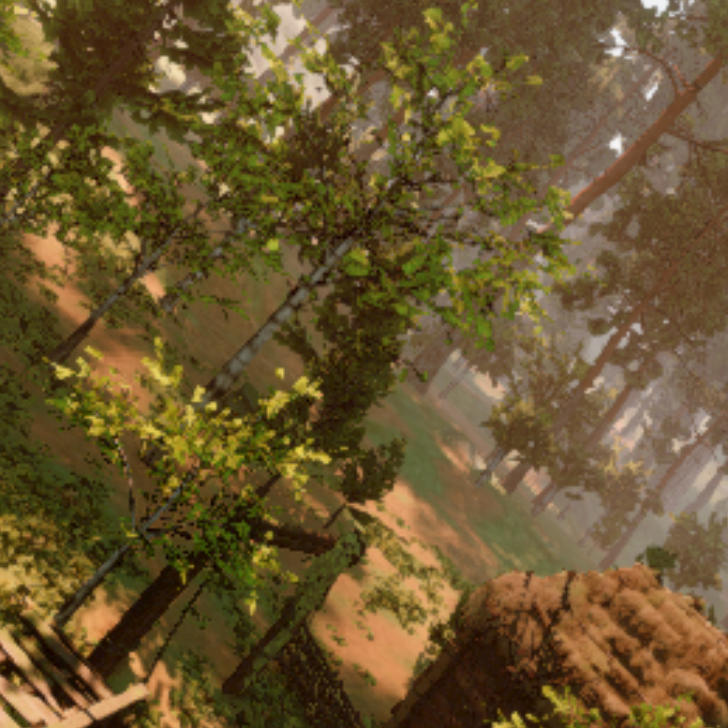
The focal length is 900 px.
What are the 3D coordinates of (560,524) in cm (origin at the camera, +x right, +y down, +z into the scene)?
(1488, 1142, 6755)

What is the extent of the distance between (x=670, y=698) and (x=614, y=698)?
3.91ft

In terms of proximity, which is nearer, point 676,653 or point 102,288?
point 676,653

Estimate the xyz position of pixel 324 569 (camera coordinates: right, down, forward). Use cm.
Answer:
(-51, 372, 1867)

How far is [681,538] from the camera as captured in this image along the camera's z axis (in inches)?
2554

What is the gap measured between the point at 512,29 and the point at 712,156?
16.1 meters

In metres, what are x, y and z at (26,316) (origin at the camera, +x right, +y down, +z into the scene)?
(-8.96, -1.65, 27.76)

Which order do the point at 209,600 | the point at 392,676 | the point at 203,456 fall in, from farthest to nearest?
the point at 392,676
the point at 209,600
the point at 203,456

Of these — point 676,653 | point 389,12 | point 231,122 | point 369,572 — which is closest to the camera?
point 676,653

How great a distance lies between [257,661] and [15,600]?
16.1 ft

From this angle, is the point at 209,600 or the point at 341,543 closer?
the point at 341,543

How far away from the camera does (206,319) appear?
1696 inches

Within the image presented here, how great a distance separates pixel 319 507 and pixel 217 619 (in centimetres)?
1152

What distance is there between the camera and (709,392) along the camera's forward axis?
218ft

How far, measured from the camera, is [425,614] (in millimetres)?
31446

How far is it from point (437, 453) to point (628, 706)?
3025 cm

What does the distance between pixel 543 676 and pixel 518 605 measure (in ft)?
8.73

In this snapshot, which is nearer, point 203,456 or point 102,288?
point 203,456

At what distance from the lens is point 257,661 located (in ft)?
64.2

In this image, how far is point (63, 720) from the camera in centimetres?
1169

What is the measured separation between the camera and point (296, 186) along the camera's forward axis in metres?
22.5

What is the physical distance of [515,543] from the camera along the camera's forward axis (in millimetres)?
47933

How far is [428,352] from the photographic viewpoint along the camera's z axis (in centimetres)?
5609
